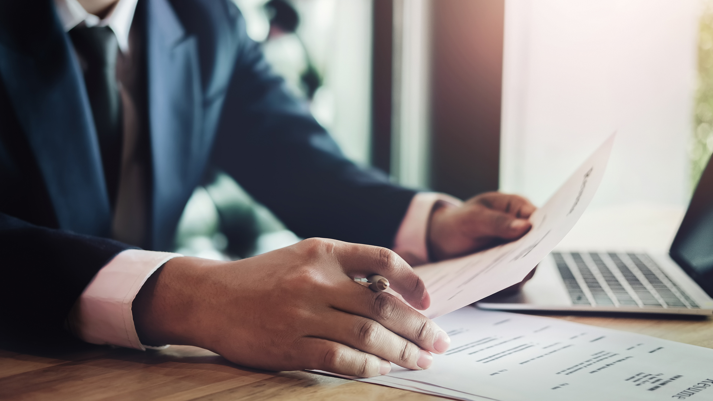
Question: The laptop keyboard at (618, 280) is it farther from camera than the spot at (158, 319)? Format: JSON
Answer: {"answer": true}

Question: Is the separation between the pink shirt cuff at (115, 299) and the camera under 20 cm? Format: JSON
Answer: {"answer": false}

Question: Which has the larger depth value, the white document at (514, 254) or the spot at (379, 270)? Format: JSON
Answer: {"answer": "white document at (514, 254)"}

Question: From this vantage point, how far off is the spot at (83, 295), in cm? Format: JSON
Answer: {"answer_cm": 34.6}

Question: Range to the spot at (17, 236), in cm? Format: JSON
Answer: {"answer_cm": 36.0}

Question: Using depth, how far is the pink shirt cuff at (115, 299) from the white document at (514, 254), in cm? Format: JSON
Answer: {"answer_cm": 24.2}

